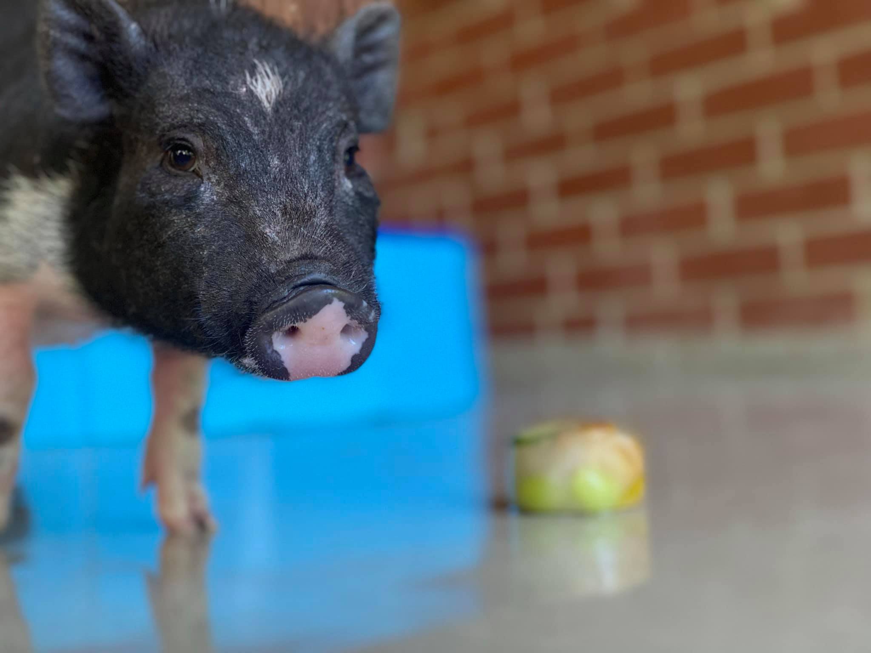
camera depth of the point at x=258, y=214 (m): 0.98
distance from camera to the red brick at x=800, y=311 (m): 2.60
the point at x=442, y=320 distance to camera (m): 2.50
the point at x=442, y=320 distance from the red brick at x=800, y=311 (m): 0.62
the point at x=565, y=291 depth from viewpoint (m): 3.09
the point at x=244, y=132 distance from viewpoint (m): 1.01
